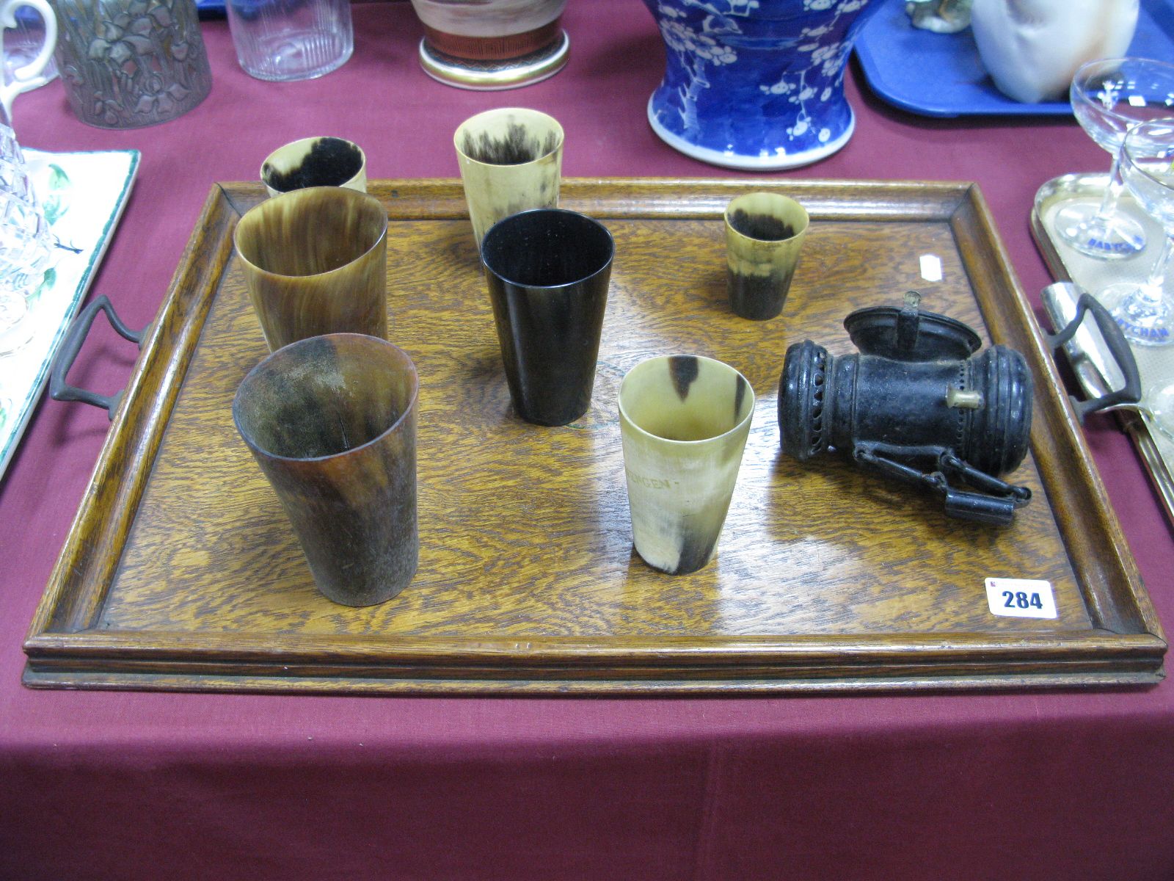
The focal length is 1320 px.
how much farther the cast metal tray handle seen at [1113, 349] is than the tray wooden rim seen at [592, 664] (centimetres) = 12
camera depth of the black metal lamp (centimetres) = 69
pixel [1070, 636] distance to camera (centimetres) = 64
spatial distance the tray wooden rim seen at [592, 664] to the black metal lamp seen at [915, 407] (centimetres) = 22
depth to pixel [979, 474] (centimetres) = 68
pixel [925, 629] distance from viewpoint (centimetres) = 65
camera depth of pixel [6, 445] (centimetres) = 75
